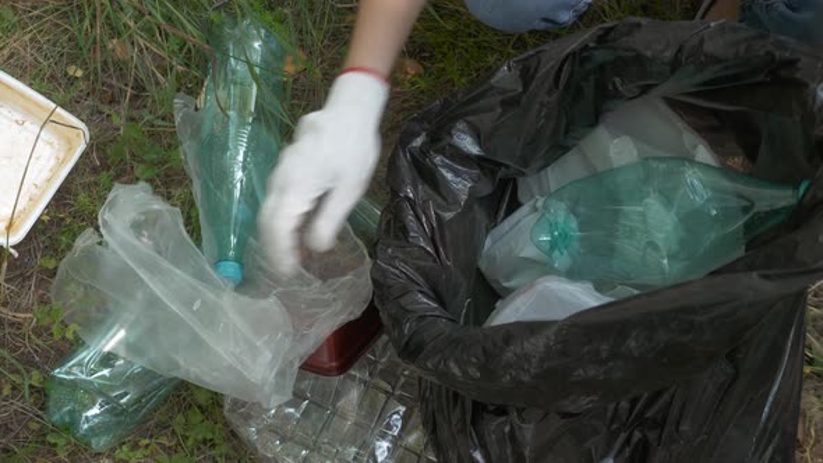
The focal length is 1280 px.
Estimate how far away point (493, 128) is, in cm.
120.3
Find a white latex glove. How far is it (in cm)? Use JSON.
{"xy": [324, 170], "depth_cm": 114.8}
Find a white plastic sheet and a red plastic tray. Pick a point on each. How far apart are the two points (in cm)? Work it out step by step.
White plastic sheet: pixel (201, 304), depth ≈ 124.9 cm
Red plastic tray: pixel (345, 345), depth ≈ 130.4 cm
Gap across the image ≈ 14.4 cm
Depth gap = 130.4 − 124.9 = 5.5 cm
Straight-line distance = √(gap across the image² + depth gap²) = √(14.4² + 5.5²) = 15.4 cm
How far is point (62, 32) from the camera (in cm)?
152.2
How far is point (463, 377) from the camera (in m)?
1.061
